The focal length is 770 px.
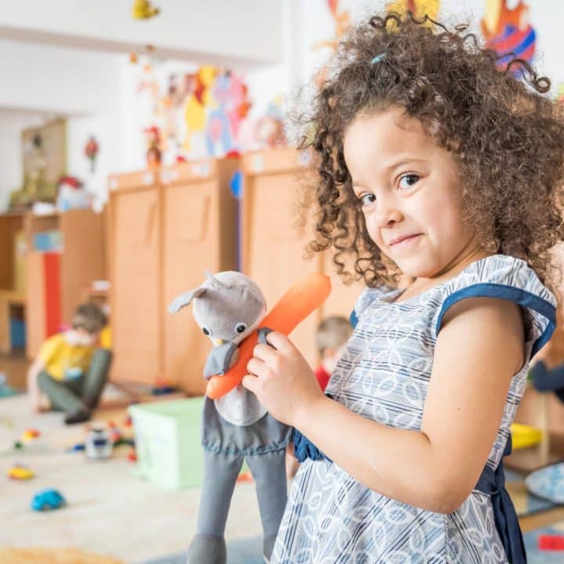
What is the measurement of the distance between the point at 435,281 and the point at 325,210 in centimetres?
20

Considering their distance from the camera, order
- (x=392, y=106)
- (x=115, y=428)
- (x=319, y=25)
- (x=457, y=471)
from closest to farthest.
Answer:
(x=457, y=471) → (x=392, y=106) → (x=115, y=428) → (x=319, y=25)

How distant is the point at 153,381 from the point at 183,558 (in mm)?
2459

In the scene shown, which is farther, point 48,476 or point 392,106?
point 48,476

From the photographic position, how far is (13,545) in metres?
1.71

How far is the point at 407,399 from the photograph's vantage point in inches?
25.5

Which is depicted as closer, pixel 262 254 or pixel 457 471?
pixel 457 471

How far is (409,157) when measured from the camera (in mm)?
643

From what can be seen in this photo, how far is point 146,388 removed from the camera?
359 centimetres

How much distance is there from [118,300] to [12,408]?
0.77 metres

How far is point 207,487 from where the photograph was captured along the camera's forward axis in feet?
2.65

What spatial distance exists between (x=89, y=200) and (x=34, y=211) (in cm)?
40

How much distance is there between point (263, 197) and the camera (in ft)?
9.64

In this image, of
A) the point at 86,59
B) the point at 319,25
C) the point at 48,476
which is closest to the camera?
the point at 48,476

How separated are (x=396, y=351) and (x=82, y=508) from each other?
60.2 inches

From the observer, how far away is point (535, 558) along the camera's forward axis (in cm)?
158

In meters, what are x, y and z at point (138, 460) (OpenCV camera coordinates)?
(-0.44, 0.54, 2.32)

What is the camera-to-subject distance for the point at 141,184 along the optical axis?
3.64 metres

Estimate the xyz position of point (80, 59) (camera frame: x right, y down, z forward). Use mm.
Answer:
(-1348, -1490, 5121)

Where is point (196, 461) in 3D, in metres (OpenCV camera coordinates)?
(-0.24, 0.50, 2.12)

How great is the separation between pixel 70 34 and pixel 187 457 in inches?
72.0

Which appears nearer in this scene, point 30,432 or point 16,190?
point 30,432

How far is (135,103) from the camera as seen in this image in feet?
16.5
